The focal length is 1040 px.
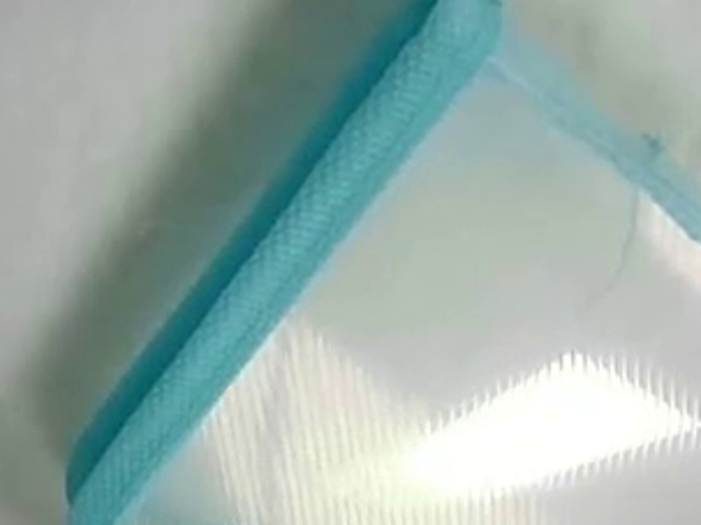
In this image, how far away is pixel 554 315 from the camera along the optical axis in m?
0.213

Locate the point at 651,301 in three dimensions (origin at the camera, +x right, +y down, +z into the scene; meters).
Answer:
(0.058, 0.008, 0.213)

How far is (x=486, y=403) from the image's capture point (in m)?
0.218

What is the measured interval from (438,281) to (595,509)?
0.064m

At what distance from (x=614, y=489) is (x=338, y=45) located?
0.110 metres

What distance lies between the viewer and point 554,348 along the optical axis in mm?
215

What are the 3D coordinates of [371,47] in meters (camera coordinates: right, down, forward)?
(0.003, -0.038, 0.191)

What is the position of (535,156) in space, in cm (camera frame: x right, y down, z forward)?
(3.3, -1.9, 20.0)

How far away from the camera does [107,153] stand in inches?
7.63

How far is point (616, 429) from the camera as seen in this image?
0.223 m

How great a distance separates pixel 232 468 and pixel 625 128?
101 millimetres

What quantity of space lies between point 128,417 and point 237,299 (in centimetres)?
3.5

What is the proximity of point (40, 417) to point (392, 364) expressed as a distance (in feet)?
0.244

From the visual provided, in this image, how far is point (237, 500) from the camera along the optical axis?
0.221m

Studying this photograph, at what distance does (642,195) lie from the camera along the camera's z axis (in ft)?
0.671

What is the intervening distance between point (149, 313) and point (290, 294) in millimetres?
30

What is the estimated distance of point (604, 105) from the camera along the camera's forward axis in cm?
19.8

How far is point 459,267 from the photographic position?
20.7cm
